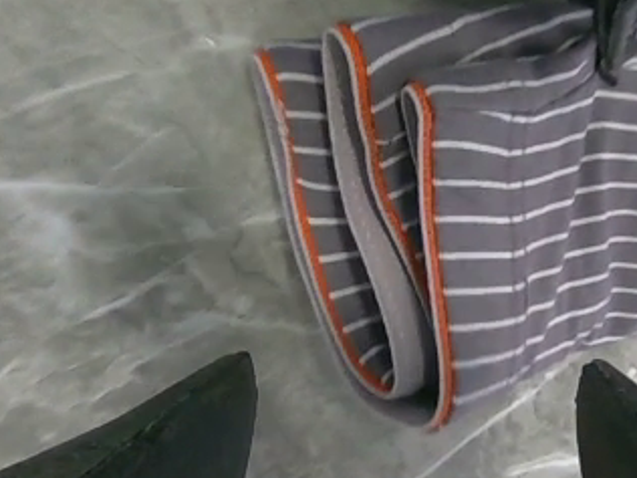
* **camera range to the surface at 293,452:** 0.190 m
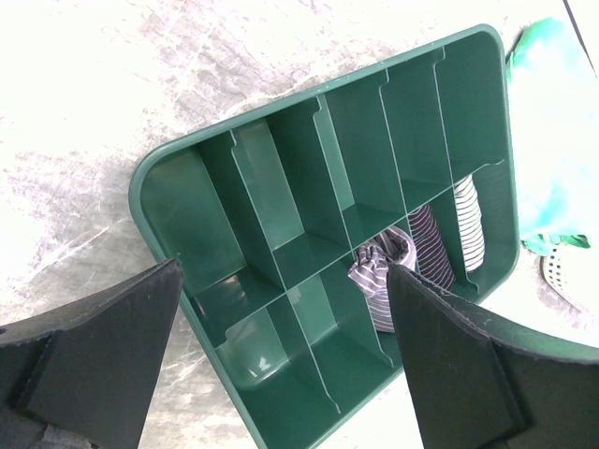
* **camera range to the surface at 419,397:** 0.110 m
